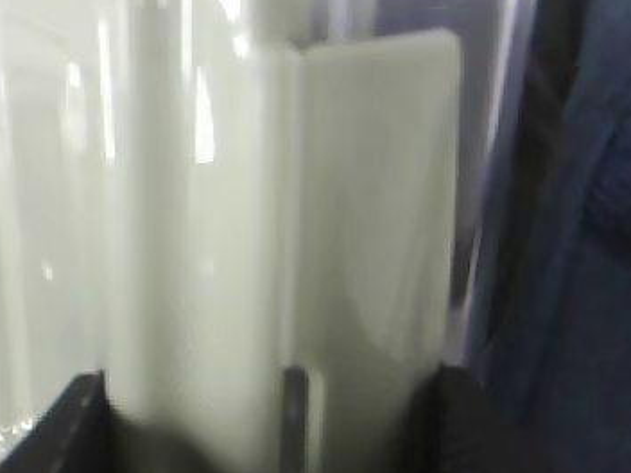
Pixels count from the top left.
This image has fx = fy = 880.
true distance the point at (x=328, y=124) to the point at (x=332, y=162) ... 0.004 m
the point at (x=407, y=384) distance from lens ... 0.102 m
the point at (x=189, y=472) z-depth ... 0.099 m
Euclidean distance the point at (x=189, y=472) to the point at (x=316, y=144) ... 0.041 m
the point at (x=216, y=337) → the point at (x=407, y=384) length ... 0.023 m
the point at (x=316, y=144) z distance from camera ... 0.086 m
